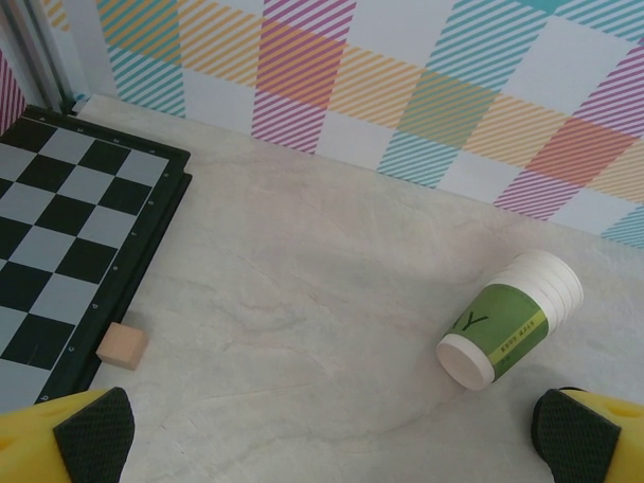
Prompt: Right or left — which way should the gripper go to back away from the small wooden block @ column 123, row 344?
1. left 2. right
Response: 2

Prompt: If the goal is clearance from the chessboard @ column 92, row 193, is the correct sideways move for the gripper right or left?
1. left 2. right
Response: 2

Prompt: On screen, is the small wooden block @ column 123, row 344 positioned down or up compared with the chessboard @ column 92, row 193?
1. down 2. up
Response: 1

